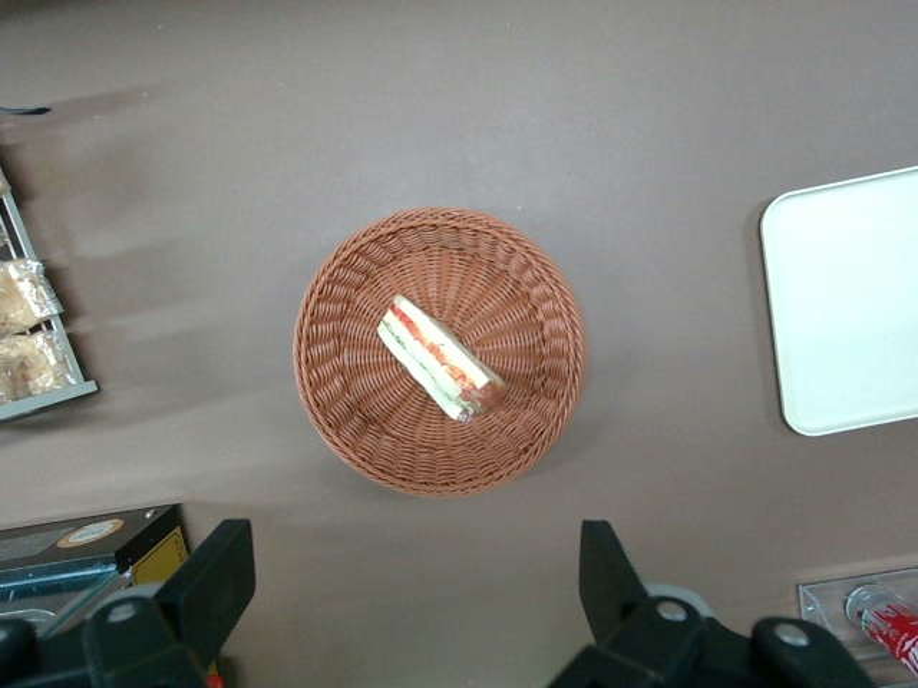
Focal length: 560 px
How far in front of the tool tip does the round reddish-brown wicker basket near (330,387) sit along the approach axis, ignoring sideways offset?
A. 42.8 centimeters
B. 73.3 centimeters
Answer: A.
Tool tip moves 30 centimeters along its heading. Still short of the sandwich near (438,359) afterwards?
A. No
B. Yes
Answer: B.
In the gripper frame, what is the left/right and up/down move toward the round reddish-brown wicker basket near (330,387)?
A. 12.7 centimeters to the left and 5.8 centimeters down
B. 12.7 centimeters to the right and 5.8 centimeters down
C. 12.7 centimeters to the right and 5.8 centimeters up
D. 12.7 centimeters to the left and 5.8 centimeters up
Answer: A.
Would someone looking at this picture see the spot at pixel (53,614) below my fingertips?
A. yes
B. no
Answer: A.
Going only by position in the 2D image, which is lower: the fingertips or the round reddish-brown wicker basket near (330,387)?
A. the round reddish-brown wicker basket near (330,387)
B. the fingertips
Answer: B.
